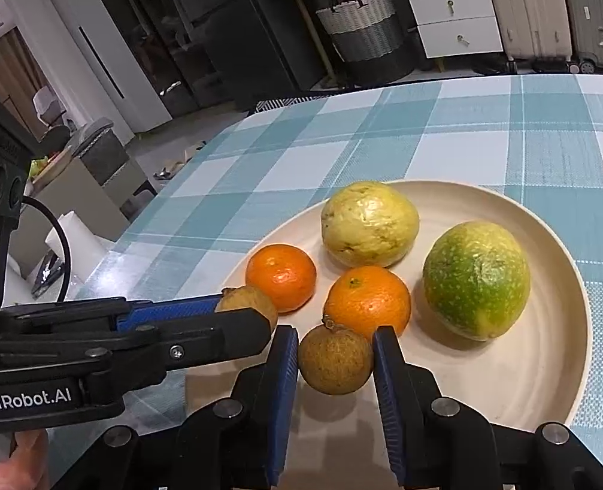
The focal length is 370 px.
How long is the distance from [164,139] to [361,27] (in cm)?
177.0

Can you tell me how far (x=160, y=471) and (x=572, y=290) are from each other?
0.16 m

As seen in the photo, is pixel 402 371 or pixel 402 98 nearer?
pixel 402 371

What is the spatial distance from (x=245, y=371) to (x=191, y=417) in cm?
2.6

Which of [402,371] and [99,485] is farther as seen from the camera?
[402,371]

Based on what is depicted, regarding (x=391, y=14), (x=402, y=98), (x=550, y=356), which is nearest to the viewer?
(x=550, y=356)

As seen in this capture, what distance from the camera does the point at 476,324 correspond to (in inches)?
5.00

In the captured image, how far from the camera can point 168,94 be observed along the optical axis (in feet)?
8.29

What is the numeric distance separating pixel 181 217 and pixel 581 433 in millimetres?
388

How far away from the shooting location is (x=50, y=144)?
1.43m

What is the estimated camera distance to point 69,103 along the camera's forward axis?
2.61 metres

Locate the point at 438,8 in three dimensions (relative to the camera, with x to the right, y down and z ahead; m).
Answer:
(0.527, -0.956, 1.180)

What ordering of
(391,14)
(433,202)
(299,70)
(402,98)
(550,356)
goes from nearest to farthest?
(550,356)
(433,202)
(402,98)
(391,14)
(299,70)

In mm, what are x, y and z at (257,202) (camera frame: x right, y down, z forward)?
(-41, -39, 333)

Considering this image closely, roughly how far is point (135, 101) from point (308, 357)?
10.660ft

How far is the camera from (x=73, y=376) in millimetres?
82

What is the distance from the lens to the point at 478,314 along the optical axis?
0.13 meters

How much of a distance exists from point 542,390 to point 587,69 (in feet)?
4.95

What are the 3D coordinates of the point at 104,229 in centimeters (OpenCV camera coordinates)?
(-67.5, -5.3, 112.8)

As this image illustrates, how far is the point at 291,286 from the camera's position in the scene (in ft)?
0.65

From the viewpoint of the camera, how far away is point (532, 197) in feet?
0.64

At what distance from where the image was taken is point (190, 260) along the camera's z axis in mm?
315

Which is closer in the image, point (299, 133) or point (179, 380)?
point (179, 380)
